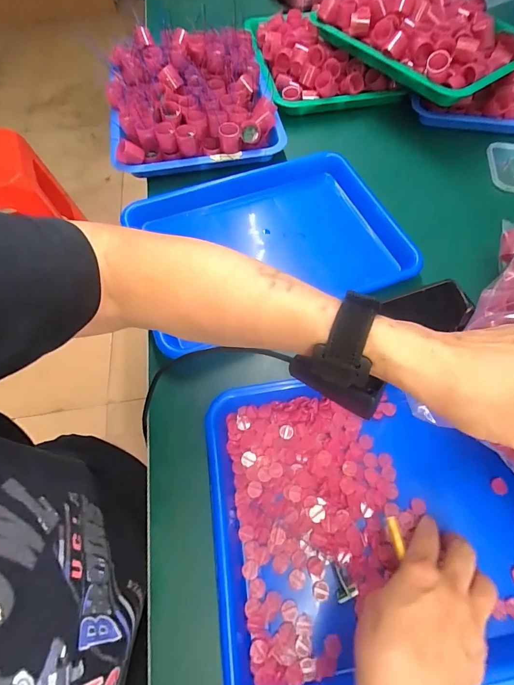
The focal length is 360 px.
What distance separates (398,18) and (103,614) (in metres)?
0.794

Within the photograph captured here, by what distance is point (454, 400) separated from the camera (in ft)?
0.620

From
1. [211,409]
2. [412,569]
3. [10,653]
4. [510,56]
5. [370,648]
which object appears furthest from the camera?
[510,56]

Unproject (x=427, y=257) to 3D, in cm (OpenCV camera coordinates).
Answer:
(29.4, -14.6, 60.5)

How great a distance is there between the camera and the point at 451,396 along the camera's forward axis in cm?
19.0

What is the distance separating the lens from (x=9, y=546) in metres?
0.189

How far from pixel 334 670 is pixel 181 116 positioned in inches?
25.93

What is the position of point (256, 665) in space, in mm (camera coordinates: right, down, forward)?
(1, 243, 287)

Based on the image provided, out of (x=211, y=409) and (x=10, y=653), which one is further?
(x=211, y=409)

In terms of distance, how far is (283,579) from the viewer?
0.311m

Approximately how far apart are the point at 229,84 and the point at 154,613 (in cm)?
68.0

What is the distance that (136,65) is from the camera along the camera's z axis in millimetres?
571

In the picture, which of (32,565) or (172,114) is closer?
(32,565)

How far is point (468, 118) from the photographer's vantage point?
55.5 centimetres

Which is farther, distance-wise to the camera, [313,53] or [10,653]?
[313,53]

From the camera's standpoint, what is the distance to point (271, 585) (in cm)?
31.0

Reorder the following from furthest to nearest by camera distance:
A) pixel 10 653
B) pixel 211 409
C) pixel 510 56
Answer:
pixel 510 56, pixel 211 409, pixel 10 653

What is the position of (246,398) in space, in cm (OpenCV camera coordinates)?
(-0.9, 5.5, 36.9)

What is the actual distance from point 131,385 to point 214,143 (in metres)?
0.817

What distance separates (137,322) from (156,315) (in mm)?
23

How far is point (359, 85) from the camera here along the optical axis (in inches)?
22.70

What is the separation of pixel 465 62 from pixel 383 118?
13.6 centimetres

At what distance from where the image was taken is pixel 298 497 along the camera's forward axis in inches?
13.20
